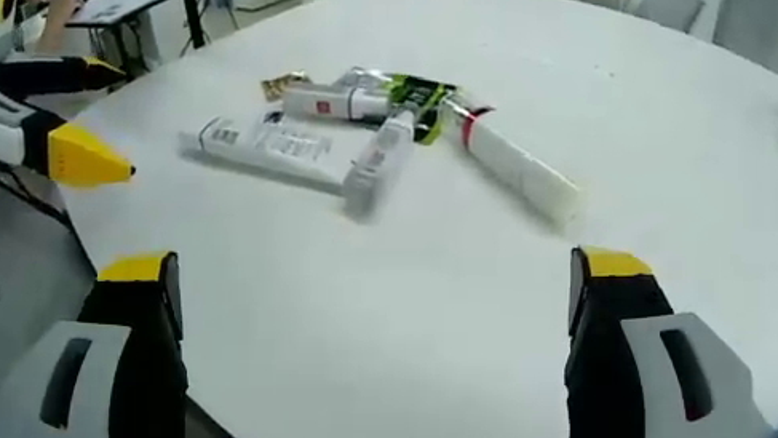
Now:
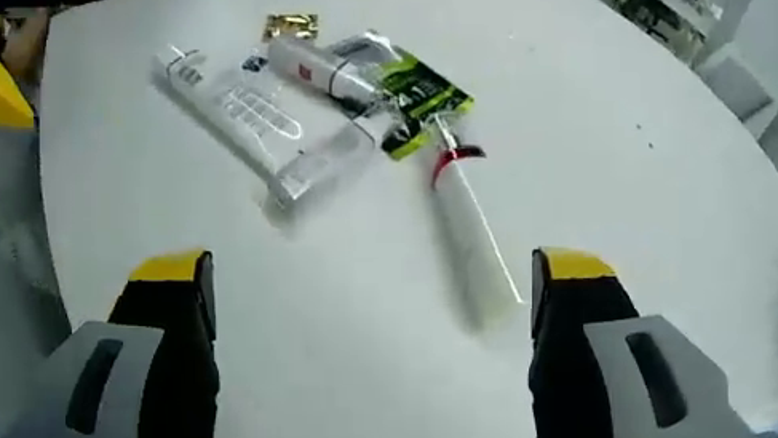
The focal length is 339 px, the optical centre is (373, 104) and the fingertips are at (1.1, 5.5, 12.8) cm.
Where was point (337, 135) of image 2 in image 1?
[378, 136]
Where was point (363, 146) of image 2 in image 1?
[403, 137]
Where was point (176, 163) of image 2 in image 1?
[244, 210]
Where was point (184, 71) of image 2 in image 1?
[217, 133]
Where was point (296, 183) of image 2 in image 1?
[371, 173]
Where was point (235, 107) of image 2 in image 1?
[282, 145]
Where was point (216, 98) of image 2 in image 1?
[259, 144]
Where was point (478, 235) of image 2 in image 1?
[522, 162]
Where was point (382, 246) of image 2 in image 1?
[452, 203]
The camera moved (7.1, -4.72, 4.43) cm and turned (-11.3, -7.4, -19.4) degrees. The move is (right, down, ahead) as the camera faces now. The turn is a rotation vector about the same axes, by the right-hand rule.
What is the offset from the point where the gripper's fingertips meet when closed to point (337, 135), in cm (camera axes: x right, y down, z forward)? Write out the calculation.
In image 1: (378, 136)
Lens distortion: small
Without the rotation = (378, 136) rotated by (11.3, 7.4, 19.4) degrees = (422, 77)
Shift in x = 422 − 337 = 85 px
Pixels from centre = 422 − 373 = 49 px
Depth = (focal length × move right − pixels from centre × move ahead) ÷ shift = (339 × 7.1 − 49 × 4.43) ÷ 85 = (2406.9 − 217.07) ÷ 85 = 2189.83 ÷ 85 = 25.8 cm
Right of the camera = (x − centre x) × depth ÷ focal length = (337 − 373) × 25.8 ÷ 339 = -2.7 cm
Down from the camera = (y − centre y) × depth ÷ focal length = (135 − 104) × 25.8 ÷ 339 = 2.4 cm
From the fingertips = (right, down, depth) − fingertips = (-2.7, 2.4, 25.8) − (1.1, 5.5, 12.8) = (-3.8, -3.1, 13.0) cm
Between the fingers? no
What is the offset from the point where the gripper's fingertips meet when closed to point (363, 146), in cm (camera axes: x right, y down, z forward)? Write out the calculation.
In image 1: (403, 137)
Lens distortion: small
Without the rotation = (403, 137) rotated by (11.3, 7.4, 19.4) degrees = (445, 87)
Shift in x = 445 − 363 = 82 px
Pixels from centre = 445 − 373 = 72 px
Depth = (focal length × move right − pixels from centre × move ahead) ÷ shift = (339 × 7.1 − 72 × 4.43) ÷ 82 = (2406.9 − 318.96) ÷ 82 = 2087.94 ÷ 82 = 25.5 cm
Right of the camera = (x − centre x) × depth ÷ focal length = (363 − 373) × 25.5 ÷ 339 = -0.8 cm
Down from the camera = (y − centre y) × depth ÷ focal length = (146 − 104) × 25.5 ÷ 339 = 3.2 cm
From the fingertips = (right, down, depth) − fingertips = (-0.8, 3.2, 25.5) − (1.1, 5.5, 12.8) = (-1.9, -2.3, 12.7) cm
Between the fingers? no
